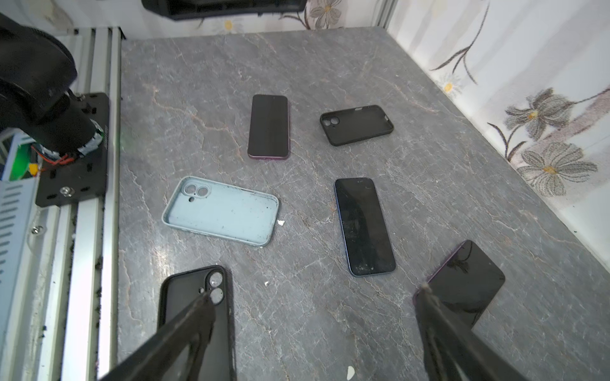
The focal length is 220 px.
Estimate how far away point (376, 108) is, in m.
0.483
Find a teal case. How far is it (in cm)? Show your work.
Location: (210, 208)
Edge pixels: (170, 199), (274, 222)
Size in pixels = √((274 - 170)² + (222 - 199)²) = 107 px
Physical size ≈ 15.6 cm
Depth = focal length × physical size / size in pixels = 220 × 15.6 / 107 = 32.1 cm
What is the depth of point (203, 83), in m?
0.444
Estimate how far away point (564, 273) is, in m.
0.352
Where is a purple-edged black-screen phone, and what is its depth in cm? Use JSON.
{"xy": [467, 282], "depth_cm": 31.2}
